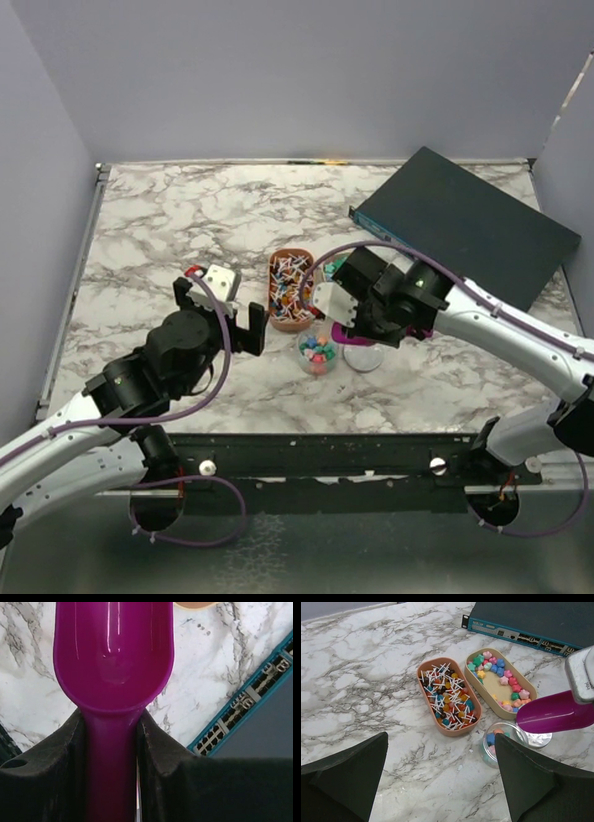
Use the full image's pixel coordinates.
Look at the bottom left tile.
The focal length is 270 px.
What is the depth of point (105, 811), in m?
0.111
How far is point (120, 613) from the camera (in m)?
0.149
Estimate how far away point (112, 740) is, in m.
0.114
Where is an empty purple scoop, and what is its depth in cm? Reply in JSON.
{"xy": [114, 609], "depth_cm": 14.9}
